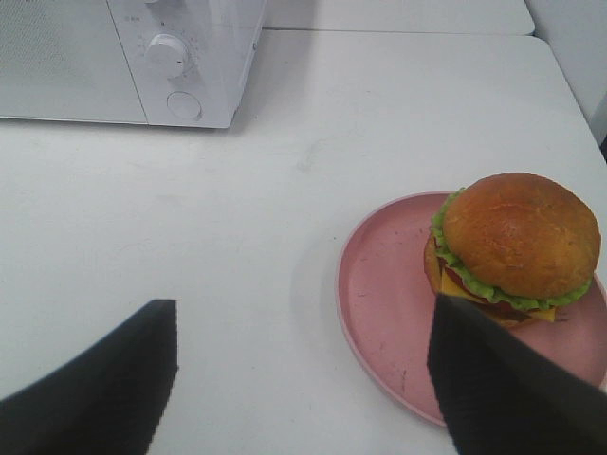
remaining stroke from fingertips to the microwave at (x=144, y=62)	393 millimeters
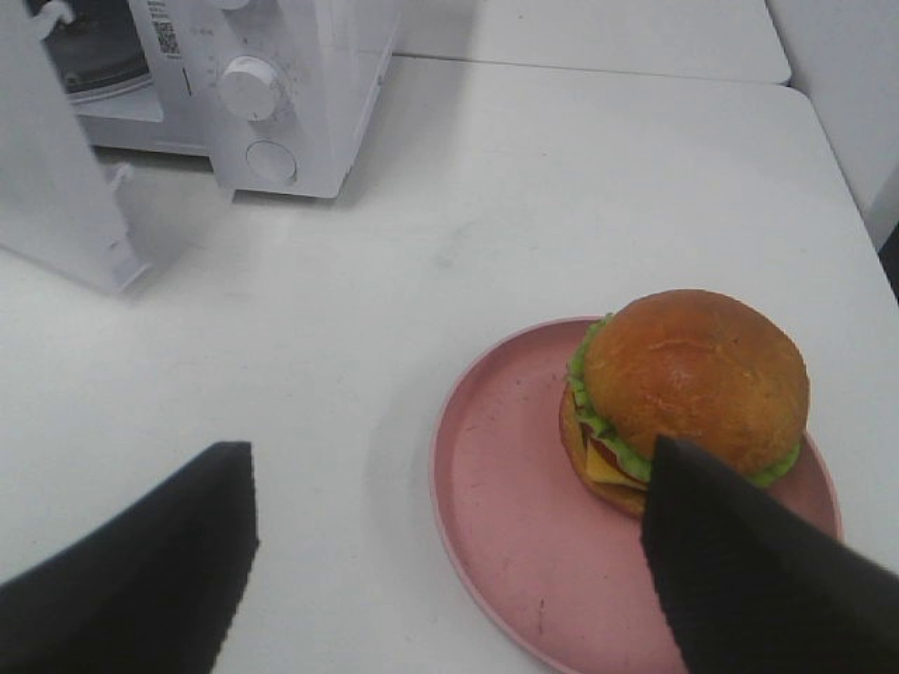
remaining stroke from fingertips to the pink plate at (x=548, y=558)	189 millimeters
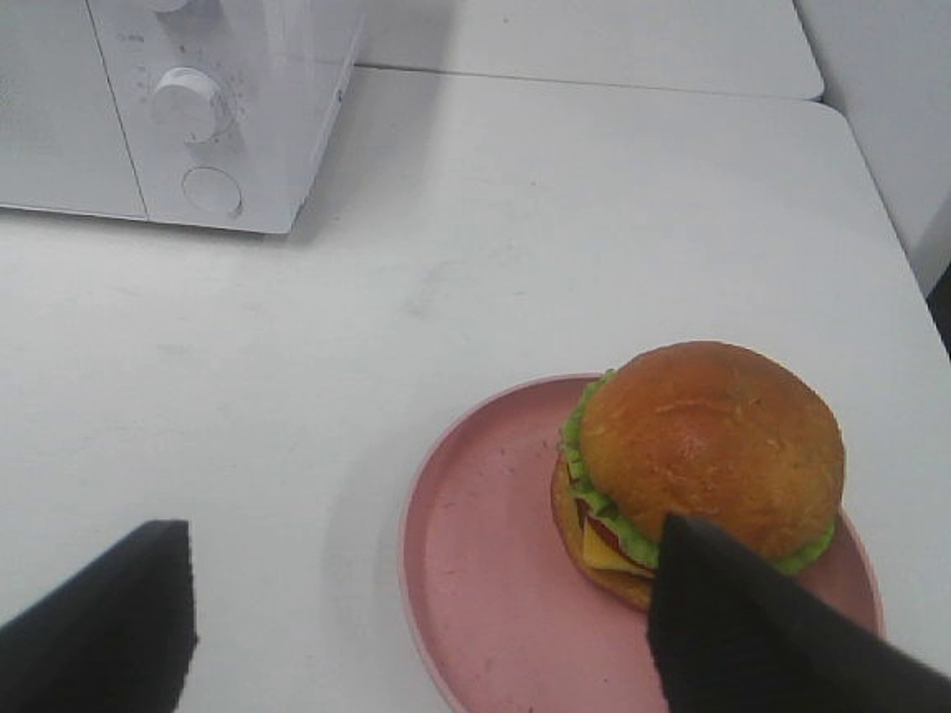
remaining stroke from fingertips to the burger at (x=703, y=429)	186 millimeters
